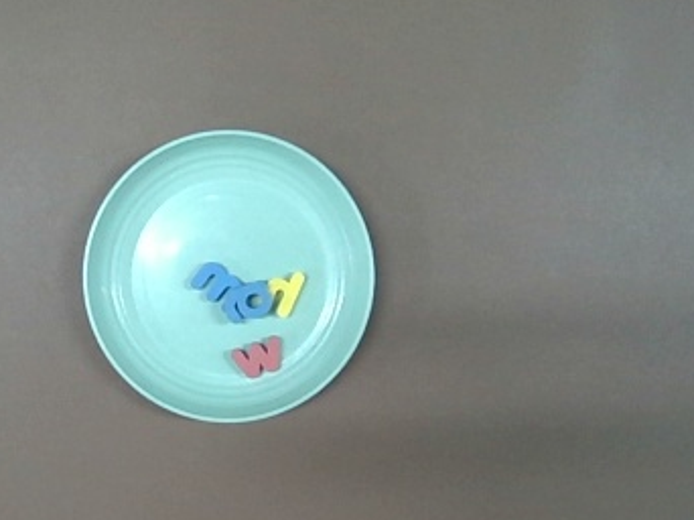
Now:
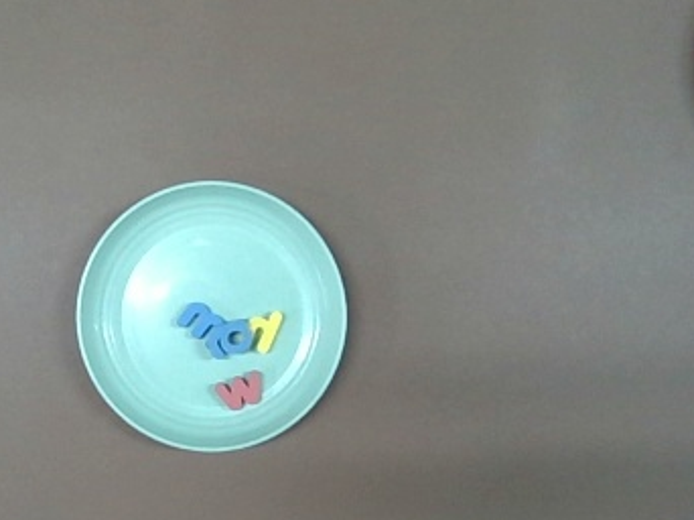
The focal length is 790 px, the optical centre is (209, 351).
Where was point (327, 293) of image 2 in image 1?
[353, 253]
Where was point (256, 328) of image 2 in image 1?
[276, 290]
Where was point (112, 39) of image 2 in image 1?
out of view
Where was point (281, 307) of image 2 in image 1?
[303, 268]
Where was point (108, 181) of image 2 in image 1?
[116, 130]
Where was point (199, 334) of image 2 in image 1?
[215, 296]
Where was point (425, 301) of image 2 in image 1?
[458, 262]
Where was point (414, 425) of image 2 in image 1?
[444, 395]
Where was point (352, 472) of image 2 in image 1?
[376, 444]
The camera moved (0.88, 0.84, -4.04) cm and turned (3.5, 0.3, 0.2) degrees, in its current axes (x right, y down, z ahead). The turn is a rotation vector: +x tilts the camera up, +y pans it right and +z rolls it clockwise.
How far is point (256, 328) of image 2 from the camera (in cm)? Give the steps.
Match in image 1: (276, 290)
Lens distortion: small
Corrected for the turn = (276, 290) rotated by (-3.5, -0.3, -0.2) degrees = (272, 338)
Shift in x = 272 - 256 = 16 px
Pixels from centre = 272 - 209 = 63 px
Depth = (focal length * move right - pixels from centre * move ahead) / shift = (790 * 0.88 - 63 * (-4.04)) / 16 = (695.2 - (-254.52)) / 16 = 949.72 / 16 = 59.4 cm
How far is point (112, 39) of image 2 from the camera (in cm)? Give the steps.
Match in image 1: out of view, so can't triangulate
Depth ≈ 59.9 cm
